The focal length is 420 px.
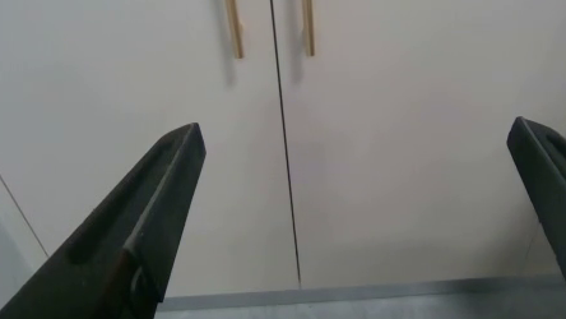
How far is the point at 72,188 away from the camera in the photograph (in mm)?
610

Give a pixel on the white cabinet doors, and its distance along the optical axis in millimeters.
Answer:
(432,110), 532 millimeters

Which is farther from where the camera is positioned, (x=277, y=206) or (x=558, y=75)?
(x=277, y=206)

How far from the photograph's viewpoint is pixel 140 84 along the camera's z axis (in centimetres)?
51.8

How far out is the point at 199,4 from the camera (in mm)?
461

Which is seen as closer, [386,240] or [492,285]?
[386,240]

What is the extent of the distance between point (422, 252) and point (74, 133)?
0.549 meters

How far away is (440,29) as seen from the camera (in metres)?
0.470

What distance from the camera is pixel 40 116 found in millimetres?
547

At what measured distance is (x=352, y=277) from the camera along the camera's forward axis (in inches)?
28.58

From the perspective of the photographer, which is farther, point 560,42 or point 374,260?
point 374,260

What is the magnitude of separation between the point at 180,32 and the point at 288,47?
0.122 m

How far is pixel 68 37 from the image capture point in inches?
19.18

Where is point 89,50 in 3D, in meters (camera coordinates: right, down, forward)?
(-0.217, -0.124, 0.495)

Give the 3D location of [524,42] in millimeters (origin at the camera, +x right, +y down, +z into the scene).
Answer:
(294, -142, 476)

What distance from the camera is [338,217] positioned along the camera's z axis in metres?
0.641

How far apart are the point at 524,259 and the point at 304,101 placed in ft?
1.636

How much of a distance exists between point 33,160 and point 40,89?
0.360ft
